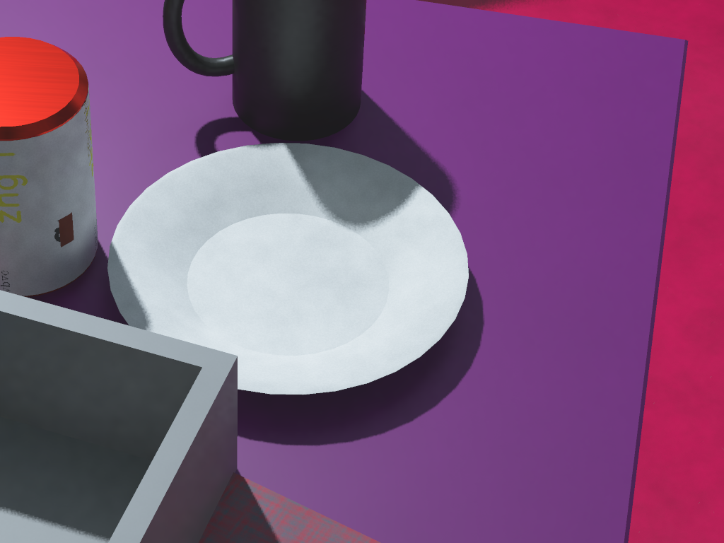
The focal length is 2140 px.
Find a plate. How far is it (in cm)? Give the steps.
Pixel: (291, 265)
Edge pixels: (107, 268), (467, 268)
Size in pixels = 467 − 107 = 360 px
True size ≈ 17.6 cm
Distance = focal length × true size / size in pixels = 2140 × 17.6 / 360 = 104.6 cm
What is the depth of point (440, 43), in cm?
120.6
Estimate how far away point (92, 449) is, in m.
0.977
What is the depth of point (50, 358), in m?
0.948
